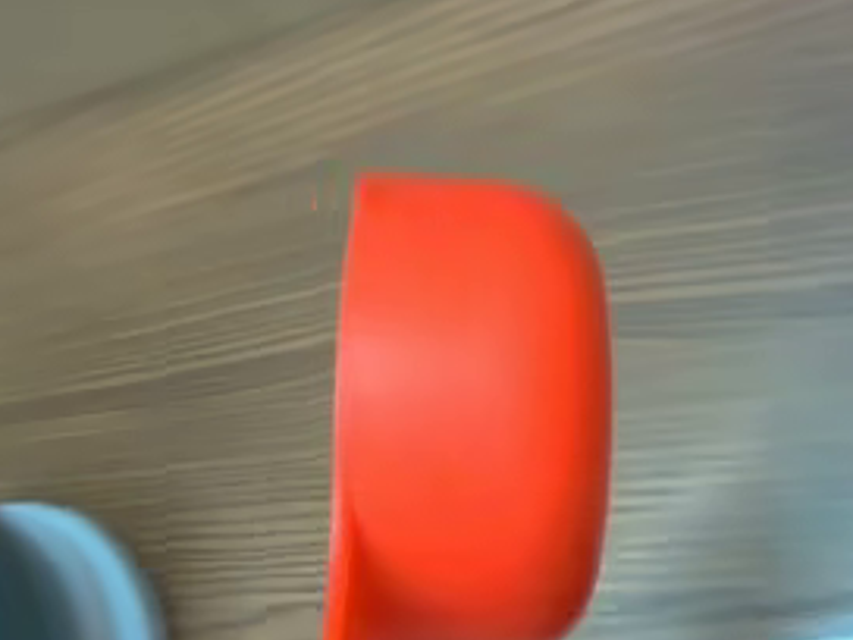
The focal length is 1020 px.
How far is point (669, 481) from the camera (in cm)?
30.5
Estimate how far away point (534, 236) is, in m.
0.110
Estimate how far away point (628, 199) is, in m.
0.343
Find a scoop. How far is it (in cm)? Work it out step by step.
Pixel: (475, 327)
Edges: (333, 510), (599, 526)
Apparent size = √((599 − 333)² + (526 − 510)²) = 266 px
True size ≈ 2.8 cm
Distance = focal length × true size / apparent size = 1020 × 2.8 / 266 = 10.7 cm
